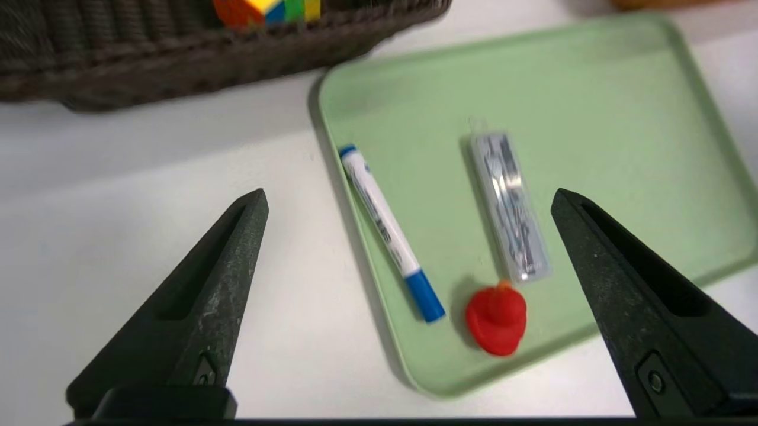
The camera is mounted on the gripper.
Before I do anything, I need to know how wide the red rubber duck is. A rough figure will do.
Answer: 4 centimetres
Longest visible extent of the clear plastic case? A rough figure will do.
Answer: 12 centimetres
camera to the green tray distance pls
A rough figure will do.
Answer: 36 centimetres
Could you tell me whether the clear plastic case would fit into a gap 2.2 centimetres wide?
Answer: no
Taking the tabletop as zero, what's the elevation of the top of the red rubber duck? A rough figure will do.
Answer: 4 centimetres
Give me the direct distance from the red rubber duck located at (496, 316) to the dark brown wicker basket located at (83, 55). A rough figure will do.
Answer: 28 centimetres
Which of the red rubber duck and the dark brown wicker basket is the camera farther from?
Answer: the red rubber duck
